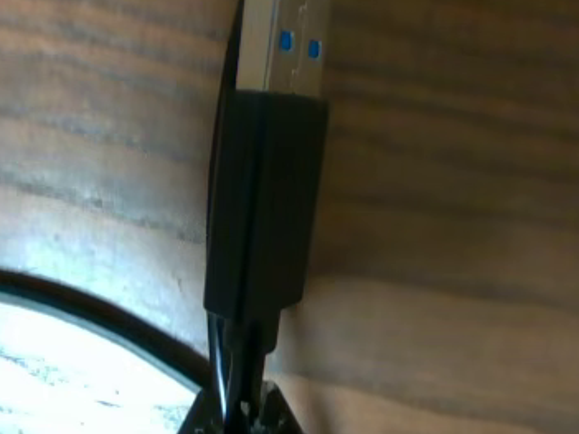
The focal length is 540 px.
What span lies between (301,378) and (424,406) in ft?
0.10

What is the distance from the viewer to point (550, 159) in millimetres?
117

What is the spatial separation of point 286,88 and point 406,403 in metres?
0.08

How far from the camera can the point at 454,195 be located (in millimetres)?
117

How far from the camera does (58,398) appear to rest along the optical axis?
4.68 inches

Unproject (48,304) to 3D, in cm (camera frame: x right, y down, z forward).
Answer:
(-5.4, 1.9, 11.3)

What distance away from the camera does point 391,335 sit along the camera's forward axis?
12.4 centimetres

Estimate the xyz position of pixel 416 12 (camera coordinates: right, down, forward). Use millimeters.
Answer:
(24, -39, 107)

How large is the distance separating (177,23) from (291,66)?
2.8 centimetres

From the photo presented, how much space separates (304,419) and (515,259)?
0.196 feet

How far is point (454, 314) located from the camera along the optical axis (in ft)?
0.41

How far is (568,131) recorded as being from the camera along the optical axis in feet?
0.38

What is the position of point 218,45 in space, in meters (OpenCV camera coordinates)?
(-0.014, -0.033, 0.105)

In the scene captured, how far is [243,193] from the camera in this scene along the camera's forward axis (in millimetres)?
86

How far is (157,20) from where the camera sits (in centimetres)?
10.2

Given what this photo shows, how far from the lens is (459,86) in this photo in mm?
112

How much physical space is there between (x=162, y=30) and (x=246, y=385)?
0.222ft

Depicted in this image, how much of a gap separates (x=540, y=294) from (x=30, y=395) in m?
0.12
